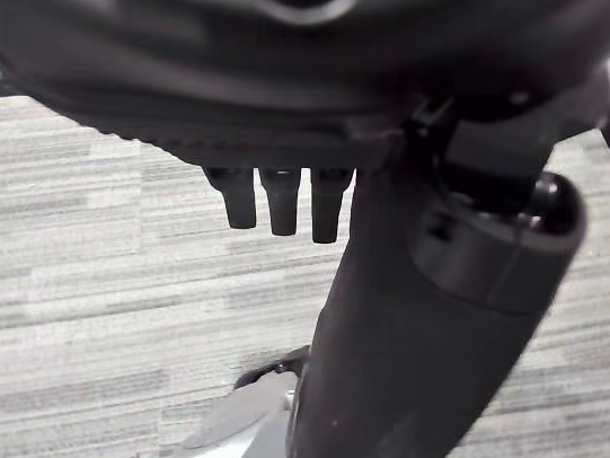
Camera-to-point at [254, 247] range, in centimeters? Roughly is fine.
65 cm

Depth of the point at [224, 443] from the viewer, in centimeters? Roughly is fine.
27 cm

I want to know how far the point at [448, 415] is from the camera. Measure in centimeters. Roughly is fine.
9 cm

